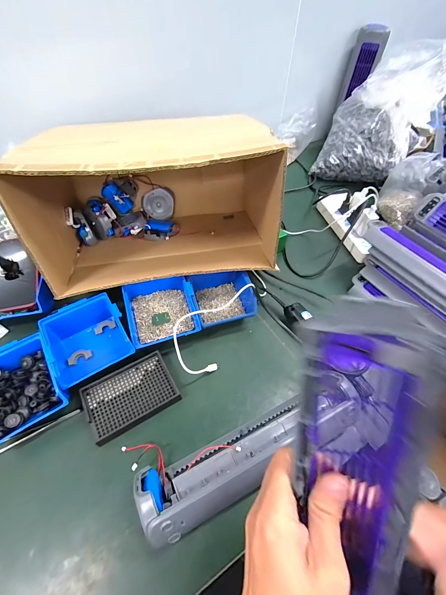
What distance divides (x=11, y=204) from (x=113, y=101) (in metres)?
0.648

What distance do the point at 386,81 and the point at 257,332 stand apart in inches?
31.64

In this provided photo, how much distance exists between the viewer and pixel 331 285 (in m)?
0.598

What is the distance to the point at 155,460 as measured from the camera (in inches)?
15.50

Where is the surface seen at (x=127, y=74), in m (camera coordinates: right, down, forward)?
(-0.278, -0.648, 0.799)

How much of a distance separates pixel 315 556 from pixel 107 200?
0.694m

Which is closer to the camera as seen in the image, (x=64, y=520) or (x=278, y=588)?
(x=278, y=588)

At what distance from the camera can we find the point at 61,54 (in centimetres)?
74.8

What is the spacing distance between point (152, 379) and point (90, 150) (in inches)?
15.11

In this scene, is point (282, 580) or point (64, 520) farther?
point (64, 520)

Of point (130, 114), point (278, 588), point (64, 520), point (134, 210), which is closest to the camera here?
point (278, 588)

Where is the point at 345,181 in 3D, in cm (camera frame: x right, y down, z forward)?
(38.2, -36.2, 86.0)

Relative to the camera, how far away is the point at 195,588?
1.033 ft

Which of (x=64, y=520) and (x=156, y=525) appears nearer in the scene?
(x=156, y=525)

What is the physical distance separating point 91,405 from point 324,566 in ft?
1.204

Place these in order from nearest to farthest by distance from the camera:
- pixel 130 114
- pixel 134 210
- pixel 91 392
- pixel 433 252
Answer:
1. pixel 91 392
2. pixel 433 252
3. pixel 134 210
4. pixel 130 114

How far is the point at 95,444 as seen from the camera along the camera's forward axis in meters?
0.397

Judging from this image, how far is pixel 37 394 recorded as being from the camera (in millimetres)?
434

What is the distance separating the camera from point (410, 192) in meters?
0.741

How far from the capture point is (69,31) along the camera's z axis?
0.721 metres

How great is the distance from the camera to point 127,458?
15.59 inches

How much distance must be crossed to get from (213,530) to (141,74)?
106.7cm

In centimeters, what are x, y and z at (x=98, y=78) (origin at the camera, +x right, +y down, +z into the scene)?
(-36.2, -63.5, 79.7)
